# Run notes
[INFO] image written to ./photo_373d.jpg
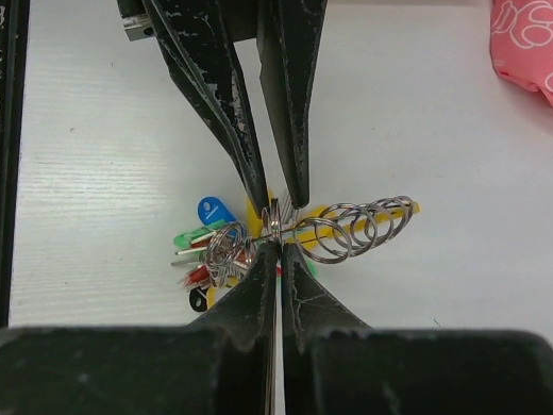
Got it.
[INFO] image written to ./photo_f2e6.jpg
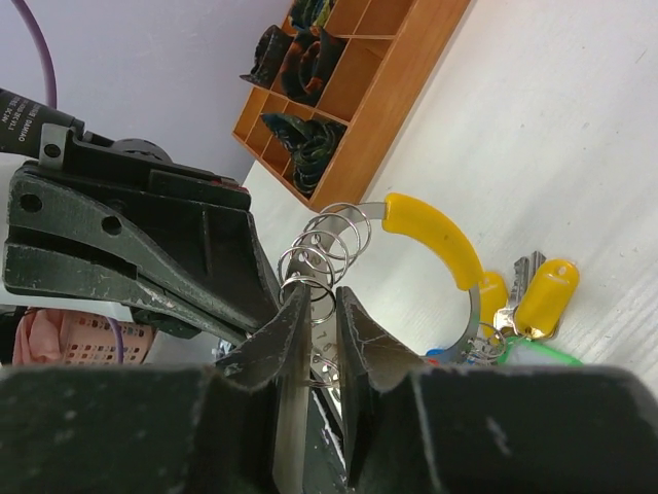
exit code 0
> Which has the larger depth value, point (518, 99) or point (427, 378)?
Point (518, 99) is further away.
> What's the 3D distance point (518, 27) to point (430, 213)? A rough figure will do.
It's about 25cm.
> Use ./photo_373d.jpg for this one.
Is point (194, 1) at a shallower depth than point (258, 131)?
Yes.
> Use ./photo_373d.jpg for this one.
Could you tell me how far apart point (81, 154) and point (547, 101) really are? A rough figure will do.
The distance is about 42cm.
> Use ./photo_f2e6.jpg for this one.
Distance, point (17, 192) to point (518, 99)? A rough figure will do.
Straight line: 30cm.
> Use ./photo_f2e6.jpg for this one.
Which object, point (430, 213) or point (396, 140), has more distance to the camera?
Point (396, 140) is the more distant one.
